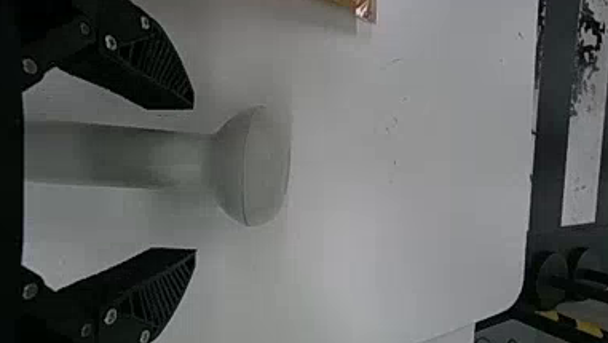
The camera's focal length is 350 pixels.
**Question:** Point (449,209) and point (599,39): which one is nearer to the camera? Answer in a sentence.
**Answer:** Checking point (449,209) against point (599,39), the one with less depth is point (449,209).

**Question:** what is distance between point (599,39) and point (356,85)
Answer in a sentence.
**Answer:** The vector from point (599,39) to point (356,85) has a length of 246.6 cm.

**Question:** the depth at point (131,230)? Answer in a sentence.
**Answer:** The camera is separated from point (131,230) by 21.3 cm.

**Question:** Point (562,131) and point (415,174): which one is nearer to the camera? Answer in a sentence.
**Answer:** Depth-wise, of point (562,131) and point (415,174), the nearer is point (415,174).

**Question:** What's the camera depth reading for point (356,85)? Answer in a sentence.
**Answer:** The camera sees point (356,85) at a depth of 28.3 cm.

